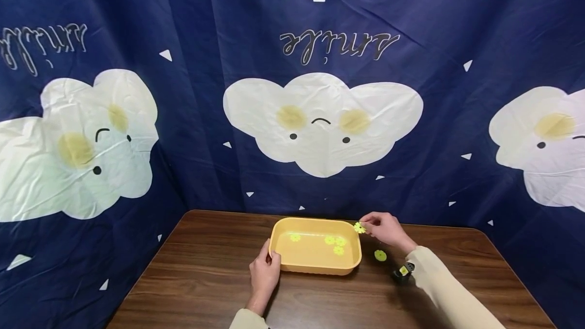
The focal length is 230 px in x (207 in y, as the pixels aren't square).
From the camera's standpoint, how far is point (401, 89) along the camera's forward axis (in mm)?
467

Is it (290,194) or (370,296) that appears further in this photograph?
(290,194)

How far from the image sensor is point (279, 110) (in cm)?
53.9

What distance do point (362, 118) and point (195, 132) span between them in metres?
0.434

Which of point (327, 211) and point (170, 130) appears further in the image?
point (327, 211)

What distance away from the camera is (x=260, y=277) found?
0.522 metres

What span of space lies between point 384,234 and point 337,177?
20.3 centimetres

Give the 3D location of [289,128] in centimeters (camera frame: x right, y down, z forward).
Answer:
(-0.8, -10.0, 56.6)

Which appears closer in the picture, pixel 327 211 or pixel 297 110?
pixel 297 110

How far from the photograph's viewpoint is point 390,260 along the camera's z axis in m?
0.649

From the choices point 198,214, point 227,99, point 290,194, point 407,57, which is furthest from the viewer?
point 198,214

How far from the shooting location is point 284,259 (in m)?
0.622

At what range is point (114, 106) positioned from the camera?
0.536m

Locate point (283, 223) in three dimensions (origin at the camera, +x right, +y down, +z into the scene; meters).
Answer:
(-0.029, 0.202, 0.703)

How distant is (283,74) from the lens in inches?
18.94

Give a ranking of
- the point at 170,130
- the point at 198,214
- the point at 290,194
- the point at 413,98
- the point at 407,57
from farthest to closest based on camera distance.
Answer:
the point at 198,214
the point at 290,194
the point at 170,130
the point at 413,98
the point at 407,57

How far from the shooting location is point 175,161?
0.700m

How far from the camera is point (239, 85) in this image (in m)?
0.513

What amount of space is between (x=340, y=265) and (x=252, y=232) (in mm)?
291

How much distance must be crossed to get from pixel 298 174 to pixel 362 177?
185mm

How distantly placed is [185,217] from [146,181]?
0.770ft

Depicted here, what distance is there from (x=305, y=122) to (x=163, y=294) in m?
0.578

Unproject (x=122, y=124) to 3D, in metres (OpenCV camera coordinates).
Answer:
(-0.398, -0.103, 0.553)
